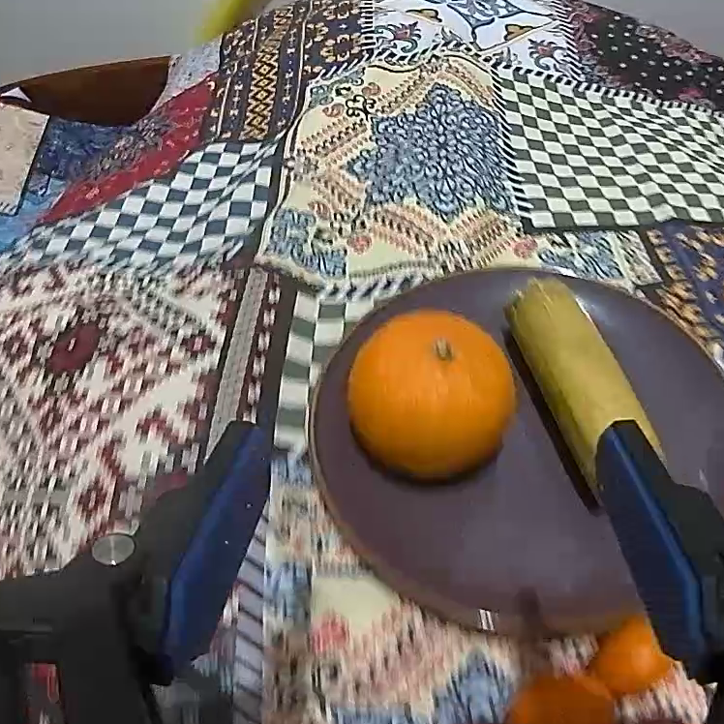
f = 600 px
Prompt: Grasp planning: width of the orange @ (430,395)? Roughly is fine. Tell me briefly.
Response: Just about 65 millimeters.

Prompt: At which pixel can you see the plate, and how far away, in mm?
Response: (462,540), 215 millimeters

